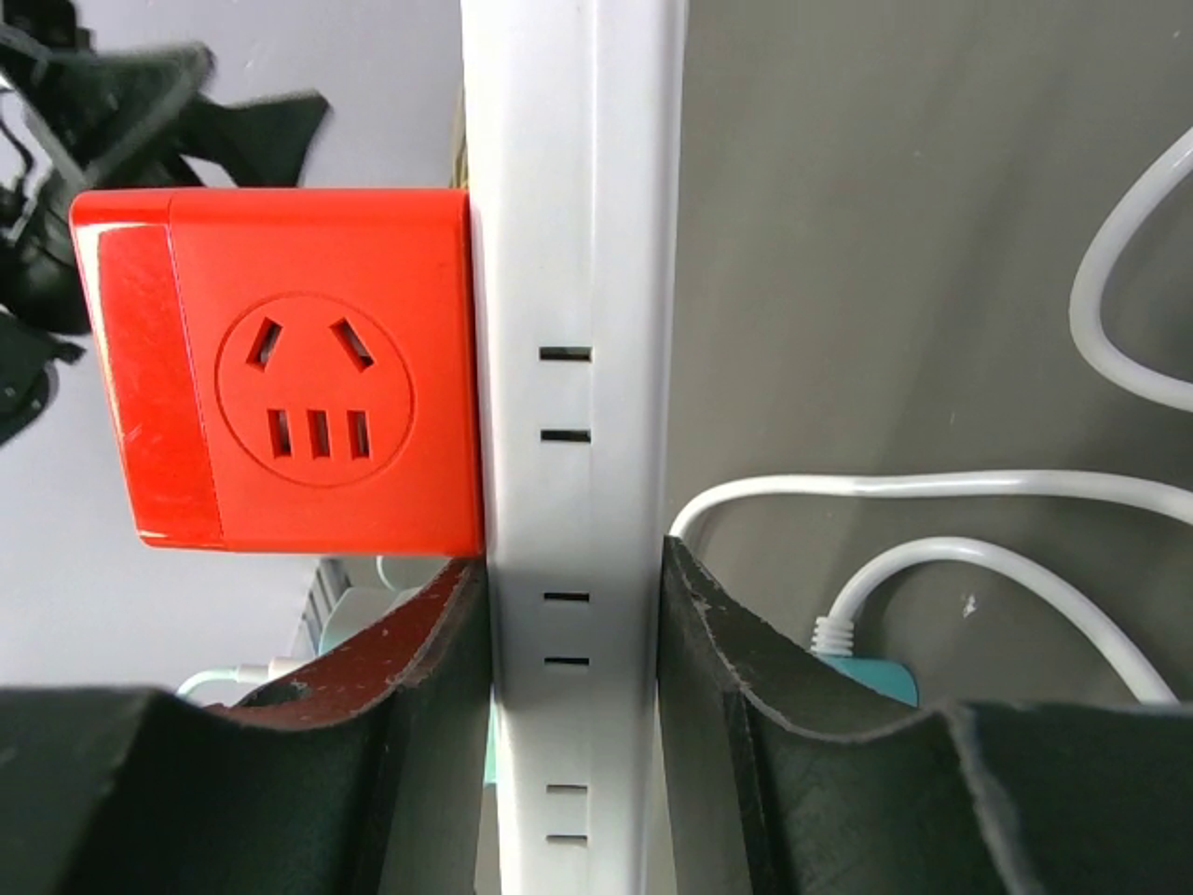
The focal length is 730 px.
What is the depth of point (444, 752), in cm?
8.5
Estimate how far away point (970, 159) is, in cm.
23.8
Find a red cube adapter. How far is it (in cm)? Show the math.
Location: (284, 330)
Edge pixels: (105, 372), (472, 372)
Size in pixels = 472 - 105 = 367 px
Real size ≈ 5.9 cm
Distance from the camera = focal length * real size / size in pixels = 730 * 5.9 / 367 = 11.7 cm
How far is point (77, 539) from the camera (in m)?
0.703
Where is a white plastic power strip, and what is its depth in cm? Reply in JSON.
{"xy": [569, 82], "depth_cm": 9.8}
